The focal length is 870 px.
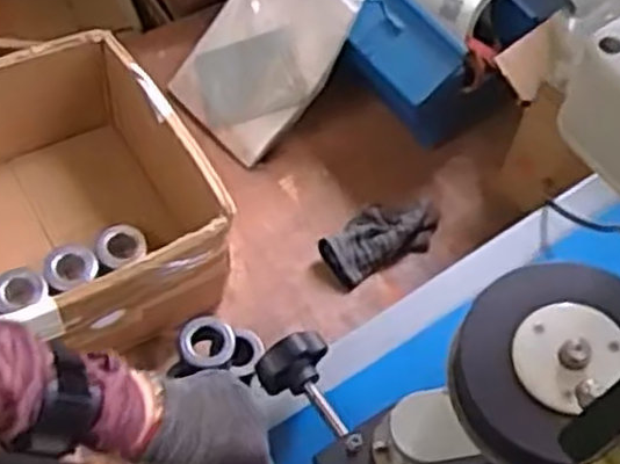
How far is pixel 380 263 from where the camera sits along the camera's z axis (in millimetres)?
1058

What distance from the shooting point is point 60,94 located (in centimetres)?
101.8

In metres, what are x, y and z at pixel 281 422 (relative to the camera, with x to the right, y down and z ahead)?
(-0.024, 0.164, 0.743)

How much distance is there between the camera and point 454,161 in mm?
1191

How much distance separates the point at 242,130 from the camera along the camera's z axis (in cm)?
112.7

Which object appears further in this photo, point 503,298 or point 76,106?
point 76,106

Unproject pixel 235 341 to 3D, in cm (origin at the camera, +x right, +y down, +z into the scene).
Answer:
(-8.1, 11.9, 93.4)

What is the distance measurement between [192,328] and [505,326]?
0.446 meters

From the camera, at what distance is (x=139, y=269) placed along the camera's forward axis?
0.844 meters

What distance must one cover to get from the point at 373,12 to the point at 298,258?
0.308 m

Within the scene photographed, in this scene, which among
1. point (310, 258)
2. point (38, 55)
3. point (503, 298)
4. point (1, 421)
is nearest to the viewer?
point (1, 421)

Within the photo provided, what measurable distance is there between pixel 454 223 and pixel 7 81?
58.2cm

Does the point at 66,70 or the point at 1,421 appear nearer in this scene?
the point at 1,421

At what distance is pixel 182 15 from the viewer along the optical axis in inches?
49.14

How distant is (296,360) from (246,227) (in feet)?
1.258

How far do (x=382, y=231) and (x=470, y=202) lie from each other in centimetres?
16.1

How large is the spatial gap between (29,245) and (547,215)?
57.8 centimetres

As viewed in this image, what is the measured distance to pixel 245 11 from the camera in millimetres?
1121

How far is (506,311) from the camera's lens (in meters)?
0.555

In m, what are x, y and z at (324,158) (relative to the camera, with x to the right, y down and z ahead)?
(0.019, -0.097, 1.145)

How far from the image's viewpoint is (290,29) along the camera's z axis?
109.2cm

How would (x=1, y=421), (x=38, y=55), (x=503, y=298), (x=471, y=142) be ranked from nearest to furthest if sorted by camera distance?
(x=1, y=421)
(x=503, y=298)
(x=38, y=55)
(x=471, y=142)

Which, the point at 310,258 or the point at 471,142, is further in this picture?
the point at 471,142
